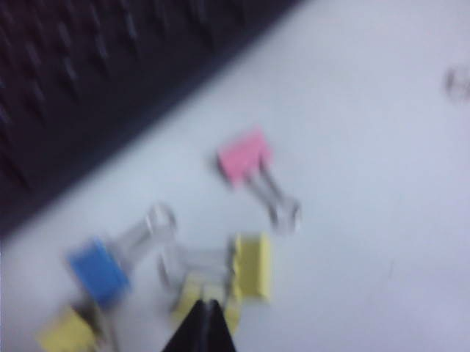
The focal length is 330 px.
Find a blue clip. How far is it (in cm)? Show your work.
Position in the image: (98, 269)
Endpoints: (83, 249), (116, 299)
Size in the image = √((116 − 83)² + (299 − 249)²) = 60 px
True size ≈ 2.7 cm
Depth = focal length × true size ÷ size in the image = 330 × 2.7 ÷ 60 = 14.9 cm
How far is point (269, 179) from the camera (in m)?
0.17
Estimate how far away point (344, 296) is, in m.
0.14
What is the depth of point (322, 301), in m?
0.14
